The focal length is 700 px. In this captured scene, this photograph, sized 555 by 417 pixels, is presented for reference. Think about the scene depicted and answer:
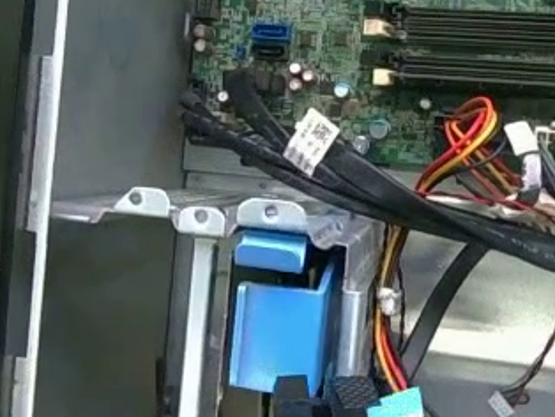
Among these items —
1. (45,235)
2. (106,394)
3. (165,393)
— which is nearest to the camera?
(45,235)

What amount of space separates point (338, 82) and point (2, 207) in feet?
0.568

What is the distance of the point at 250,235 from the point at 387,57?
0.474ft

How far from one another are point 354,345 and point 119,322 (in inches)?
5.15

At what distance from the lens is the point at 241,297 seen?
0.178 meters

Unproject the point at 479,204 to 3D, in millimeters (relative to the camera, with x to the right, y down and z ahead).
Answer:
(72, -2, 252)

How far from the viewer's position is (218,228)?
176 mm

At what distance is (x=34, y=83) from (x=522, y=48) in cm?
19.8

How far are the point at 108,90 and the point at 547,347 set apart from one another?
0.215 metres

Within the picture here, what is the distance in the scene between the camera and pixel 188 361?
0.186m

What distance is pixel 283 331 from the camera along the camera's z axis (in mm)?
177

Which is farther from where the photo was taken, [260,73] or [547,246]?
[260,73]

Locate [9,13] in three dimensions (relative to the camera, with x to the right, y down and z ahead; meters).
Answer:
(-0.066, -0.048, 0.169)

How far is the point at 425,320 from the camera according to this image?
27.9cm

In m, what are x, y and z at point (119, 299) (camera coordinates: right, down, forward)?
(-0.063, 0.036, 0.283)

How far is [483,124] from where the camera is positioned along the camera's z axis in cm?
23.6

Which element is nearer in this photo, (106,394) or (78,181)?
(78,181)

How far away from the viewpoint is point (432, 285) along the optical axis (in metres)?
0.321

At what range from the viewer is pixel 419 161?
30.3 cm

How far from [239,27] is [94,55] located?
10.6 cm

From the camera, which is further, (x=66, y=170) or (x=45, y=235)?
(x=66, y=170)

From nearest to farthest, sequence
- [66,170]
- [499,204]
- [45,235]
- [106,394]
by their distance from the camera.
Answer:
1. [45,235]
2. [66,170]
3. [499,204]
4. [106,394]

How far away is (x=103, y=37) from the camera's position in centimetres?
22.9
